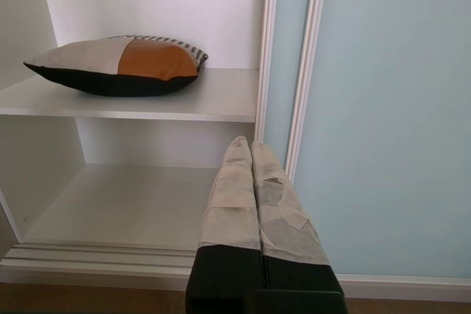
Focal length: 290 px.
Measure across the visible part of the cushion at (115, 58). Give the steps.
Real span ≈ 15.6 cm
Endpoints: (115, 36), (115, 96)
Span in pixels = 96 - 36 = 60 px
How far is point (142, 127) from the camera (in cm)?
116.2
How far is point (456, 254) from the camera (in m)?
0.80
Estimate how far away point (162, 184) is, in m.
1.15
